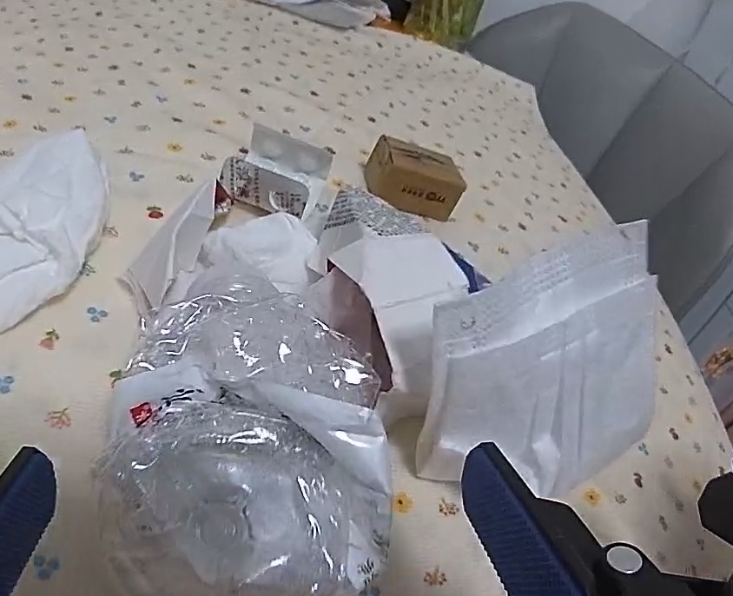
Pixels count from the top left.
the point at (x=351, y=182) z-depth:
28.8 centimetres
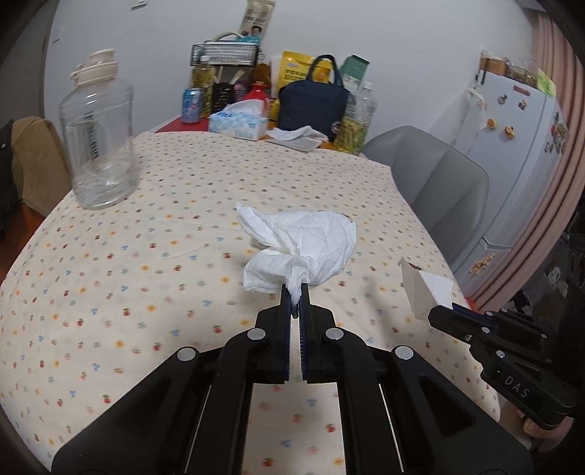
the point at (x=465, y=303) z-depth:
25.7 centimetres
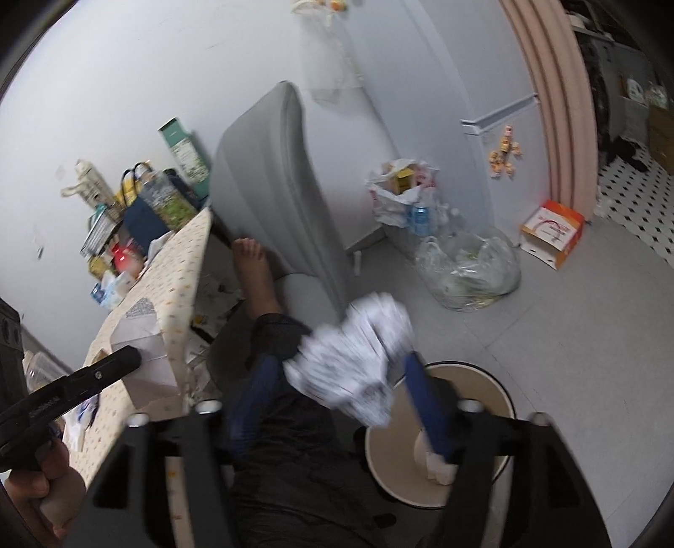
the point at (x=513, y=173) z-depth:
66.9 centimetres
